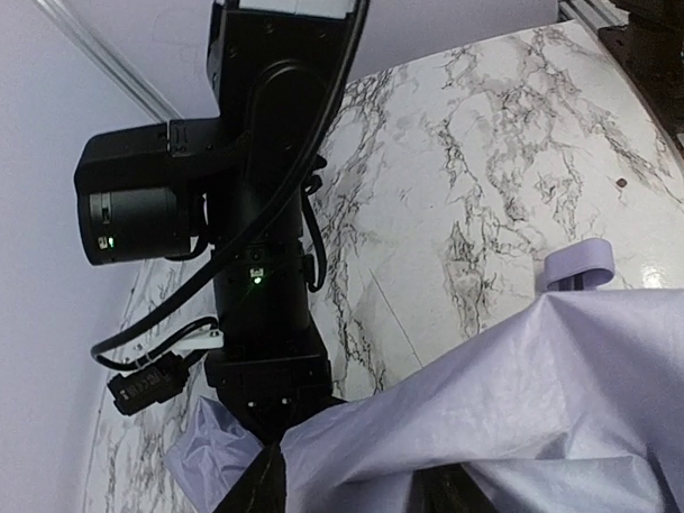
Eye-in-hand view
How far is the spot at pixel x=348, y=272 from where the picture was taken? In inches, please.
13.7 in

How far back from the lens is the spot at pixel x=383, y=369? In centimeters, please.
28.2 cm

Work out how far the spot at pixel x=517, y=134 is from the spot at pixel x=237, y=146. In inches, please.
11.2 in

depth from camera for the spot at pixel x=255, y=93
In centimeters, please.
13.9 cm

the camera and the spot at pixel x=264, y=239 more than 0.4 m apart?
No

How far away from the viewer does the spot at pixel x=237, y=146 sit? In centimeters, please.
16.0 cm

